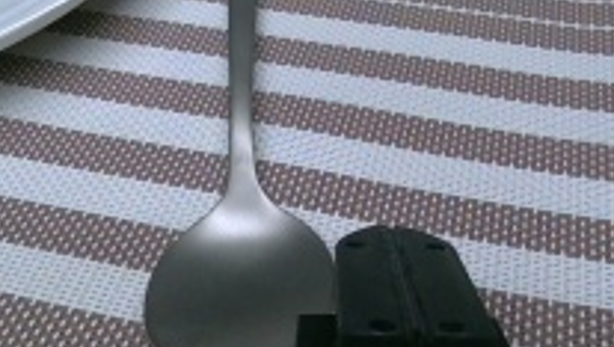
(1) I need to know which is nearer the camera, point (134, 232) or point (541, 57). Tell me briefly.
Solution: Point (134, 232), it seems.
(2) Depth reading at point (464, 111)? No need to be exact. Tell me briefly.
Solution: Estimated at 159 mm.
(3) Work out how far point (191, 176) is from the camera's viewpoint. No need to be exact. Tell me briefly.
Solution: Approximately 148 mm.
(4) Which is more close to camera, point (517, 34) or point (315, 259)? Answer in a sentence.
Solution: It looks like point (315, 259) is nearer.
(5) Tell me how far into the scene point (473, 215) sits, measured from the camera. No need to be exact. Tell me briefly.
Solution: 138 mm from the camera.
